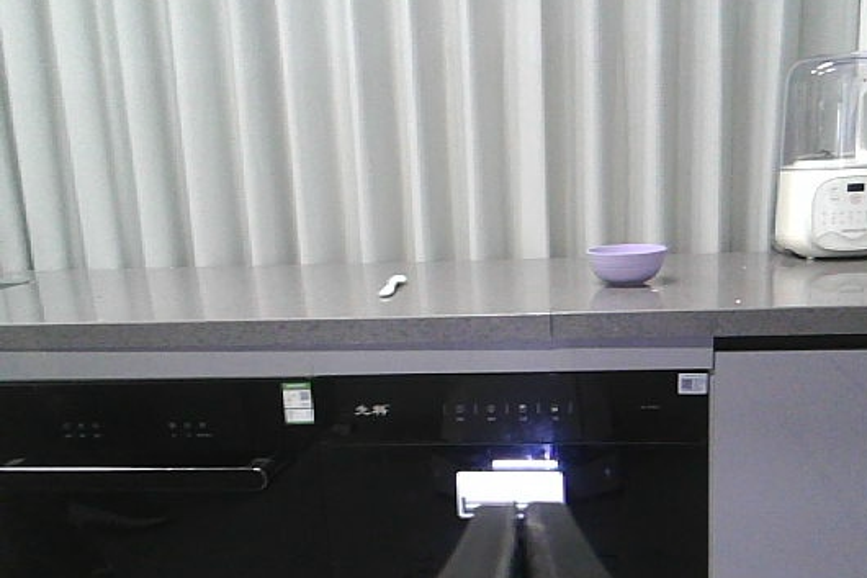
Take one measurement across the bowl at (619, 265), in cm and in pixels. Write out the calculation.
Physical size ≈ 11.3 cm
Opposite edges: (591, 265), (661, 265)
Size in the image = 661 - 591 = 70 px
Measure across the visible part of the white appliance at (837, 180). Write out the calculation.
Physical size ≈ 36.4 cm
Opposite edges: (835, 257), (841, 55)
Size in the image = sqrt((841 - 835)^2 + (257 - 55)^2) = 202 px
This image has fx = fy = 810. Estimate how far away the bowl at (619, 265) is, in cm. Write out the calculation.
Distance from the camera = focal length * physical size / size in the image = 810 * 11.3 / 70 = 130.8 cm
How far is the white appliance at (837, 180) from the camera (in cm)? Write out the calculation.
Distance from the camera = focal length * physical size / size in the image = 810 * 36.4 / 202 = 146.0 cm
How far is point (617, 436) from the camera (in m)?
1.193
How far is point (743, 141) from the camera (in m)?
1.700
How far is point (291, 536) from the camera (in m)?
1.292
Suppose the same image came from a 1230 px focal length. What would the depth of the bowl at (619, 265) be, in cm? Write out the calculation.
Distance from the camera = focal length * physical size / size in the image = 1230 * 11.3 / 70 = 198.6 cm
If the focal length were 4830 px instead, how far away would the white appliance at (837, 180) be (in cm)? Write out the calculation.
Distance from the camera = focal length * physical size / size in the image = 4830 * 36.4 / 202 = 870.4 cm
